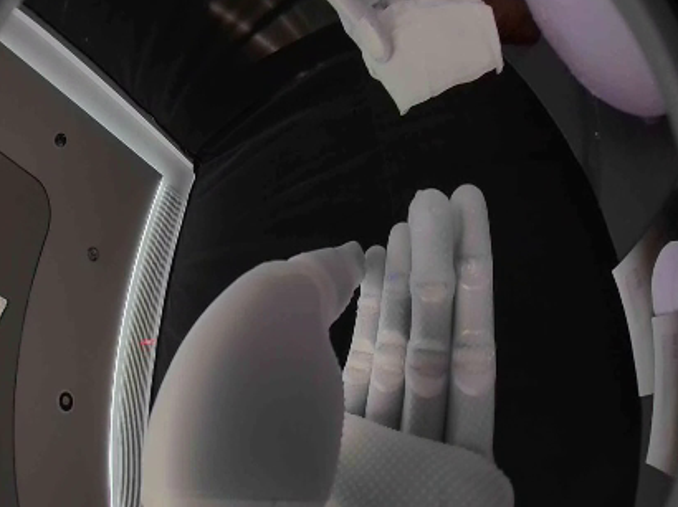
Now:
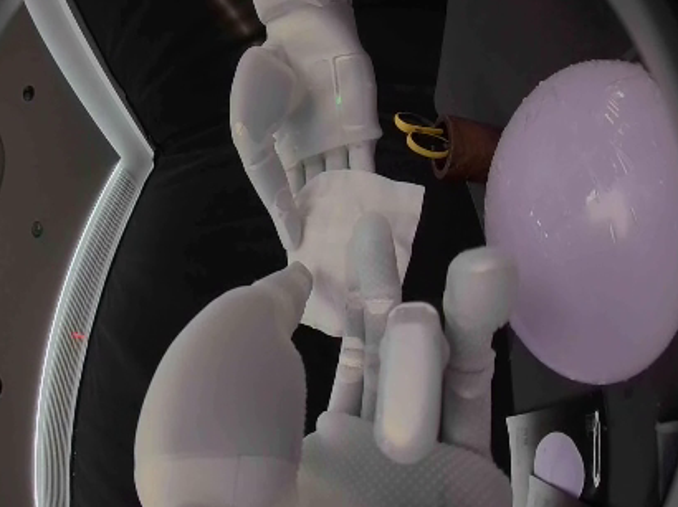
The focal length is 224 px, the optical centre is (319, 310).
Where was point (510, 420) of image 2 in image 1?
[616, 271]
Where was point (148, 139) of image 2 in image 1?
[184, 153]
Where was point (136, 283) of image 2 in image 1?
[195, 281]
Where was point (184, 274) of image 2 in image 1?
[242, 256]
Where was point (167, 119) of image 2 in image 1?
[199, 129]
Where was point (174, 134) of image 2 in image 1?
[208, 141]
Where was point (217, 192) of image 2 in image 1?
[261, 173]
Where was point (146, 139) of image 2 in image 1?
[183, 154]
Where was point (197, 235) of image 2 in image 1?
[249, 217]
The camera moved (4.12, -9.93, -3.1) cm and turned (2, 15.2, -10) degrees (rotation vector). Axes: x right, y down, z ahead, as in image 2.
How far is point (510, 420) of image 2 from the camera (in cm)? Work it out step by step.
Match in image 1: (616, 271)
Lens distortion: too large to triangulate
Depth by eye ≈ 24.0 cm
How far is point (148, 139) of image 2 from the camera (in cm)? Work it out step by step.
Match in image 1: (184, 153)
Lens distortion: too large to triangulate
Depth by eye ≈ 95.3 cm
